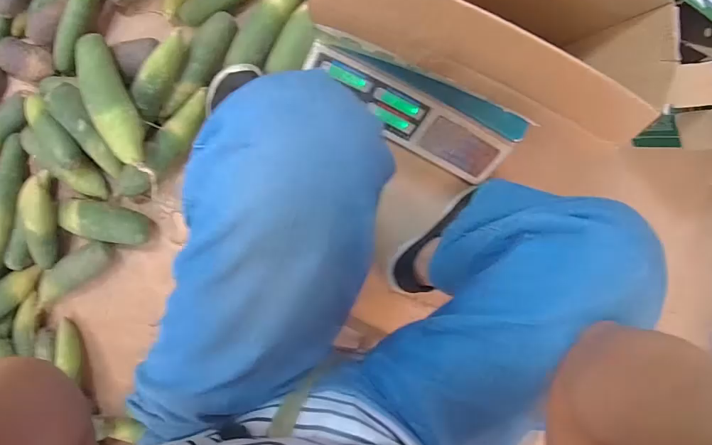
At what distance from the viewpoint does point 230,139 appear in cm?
22.5

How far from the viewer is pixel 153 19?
0.642 metres

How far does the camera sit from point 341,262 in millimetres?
256

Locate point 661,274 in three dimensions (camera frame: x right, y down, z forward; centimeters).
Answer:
(22.9, 3.7, 26.7)

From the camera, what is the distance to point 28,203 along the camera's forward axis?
0.575 metres

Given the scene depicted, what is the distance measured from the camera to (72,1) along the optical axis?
531 mm

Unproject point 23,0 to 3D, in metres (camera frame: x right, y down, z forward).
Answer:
(-0.594, -0.414, 0.545)

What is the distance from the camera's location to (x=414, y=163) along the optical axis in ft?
2.323

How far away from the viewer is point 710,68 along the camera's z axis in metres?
0.453

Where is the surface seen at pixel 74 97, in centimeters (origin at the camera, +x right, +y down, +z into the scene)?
(-41.0, -18.9, 52.7)

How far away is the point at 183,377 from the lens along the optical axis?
308 mm

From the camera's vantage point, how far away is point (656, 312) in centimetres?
26.3
